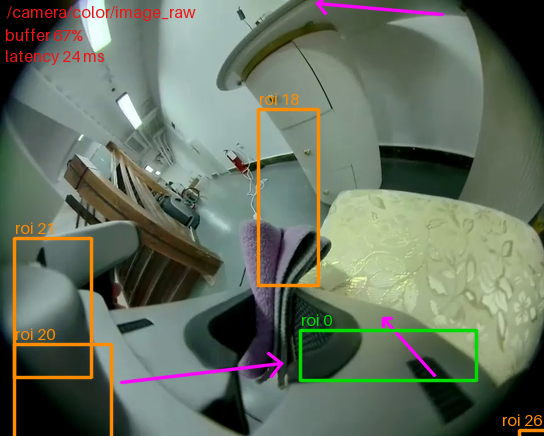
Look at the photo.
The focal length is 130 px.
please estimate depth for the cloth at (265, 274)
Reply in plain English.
I'd estimate 8 cm.
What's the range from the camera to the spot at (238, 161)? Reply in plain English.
I'd say 189 cm.
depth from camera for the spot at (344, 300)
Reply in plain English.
7 cm, roughly.
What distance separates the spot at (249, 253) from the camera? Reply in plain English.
About 9 cm from the camera.
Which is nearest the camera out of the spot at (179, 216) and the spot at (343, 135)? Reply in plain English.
The spot at (343, 135), by the look of it.
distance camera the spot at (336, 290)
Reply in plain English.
Depth: 11 cm.
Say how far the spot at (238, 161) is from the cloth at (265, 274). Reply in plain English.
211 cm or so.
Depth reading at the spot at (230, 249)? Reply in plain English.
Depth: 107 cm.
